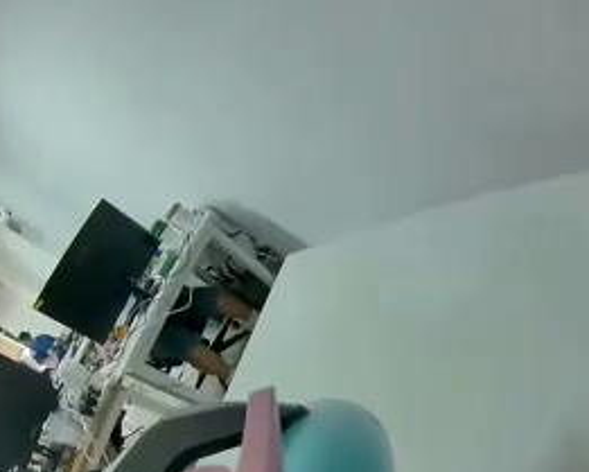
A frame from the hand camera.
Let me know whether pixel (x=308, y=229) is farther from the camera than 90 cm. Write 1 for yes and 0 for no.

1

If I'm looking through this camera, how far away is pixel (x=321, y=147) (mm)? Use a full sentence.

Looking through the camera, pixel (x=321, y=147) is about 1319 mm away.

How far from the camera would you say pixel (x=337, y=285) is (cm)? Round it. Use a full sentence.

The camera is separated from pixel (x=337, y=285) by 51 cm.

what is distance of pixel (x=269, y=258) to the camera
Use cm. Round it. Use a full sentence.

Pixel (x=269, y=258) is at a depth of 189 cm.

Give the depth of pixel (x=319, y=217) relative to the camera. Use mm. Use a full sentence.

Looking through the camera, pixel (x=319, y=217) is about 1609 mm away.

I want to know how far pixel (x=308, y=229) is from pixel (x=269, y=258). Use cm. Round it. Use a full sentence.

Pixel (x=308, y=229) and pixel (x=269, y=258) sit about 32 cm from each other.

